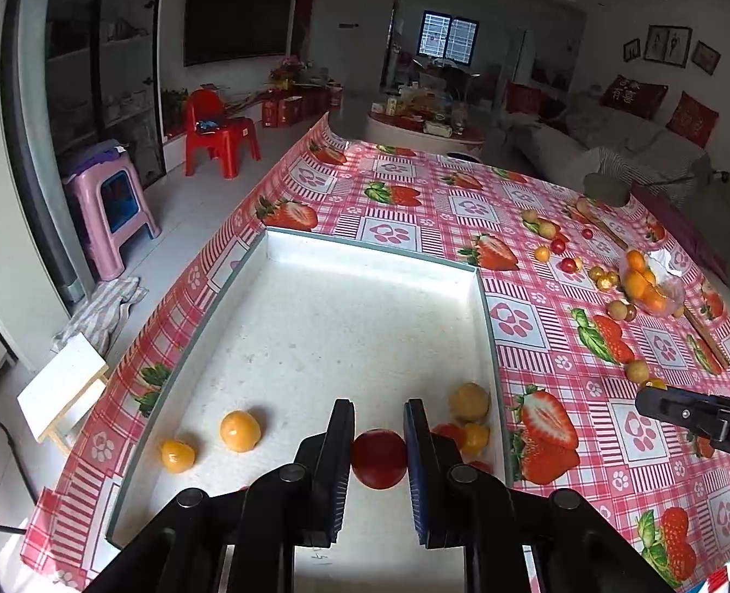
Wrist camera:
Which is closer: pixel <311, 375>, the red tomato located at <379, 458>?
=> red tomato located at <379, 458>
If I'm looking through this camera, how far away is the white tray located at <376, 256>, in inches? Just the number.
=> 12.3
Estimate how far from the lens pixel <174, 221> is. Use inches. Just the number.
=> 55.3
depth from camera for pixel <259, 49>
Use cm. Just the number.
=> 250.0
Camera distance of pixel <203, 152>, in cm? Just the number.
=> 208.6
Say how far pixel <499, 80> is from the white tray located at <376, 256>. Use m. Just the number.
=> 5.710
